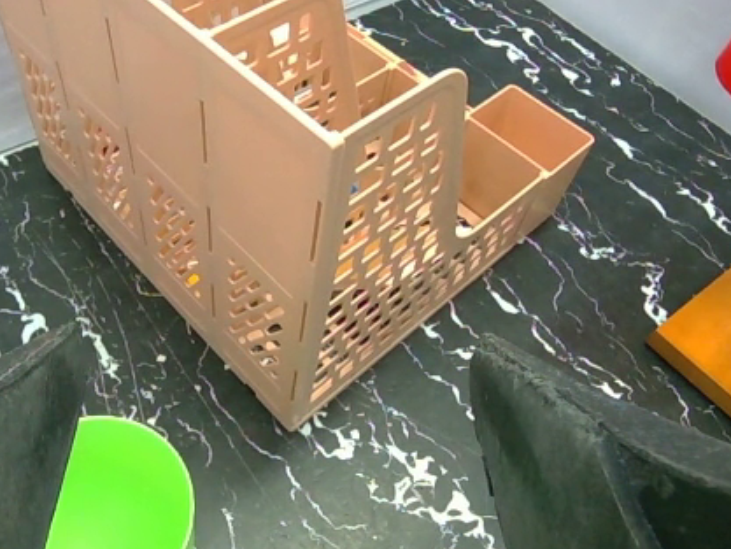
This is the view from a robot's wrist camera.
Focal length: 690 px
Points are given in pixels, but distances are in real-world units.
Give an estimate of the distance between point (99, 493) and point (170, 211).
Around 18cm
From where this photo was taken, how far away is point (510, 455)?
Around 13cm
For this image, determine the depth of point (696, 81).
Around 75cm
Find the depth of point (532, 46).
Around 77cm
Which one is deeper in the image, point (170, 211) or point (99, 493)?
Point (170, 211)
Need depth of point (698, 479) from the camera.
Around 8cm
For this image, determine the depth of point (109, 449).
Around 29cm
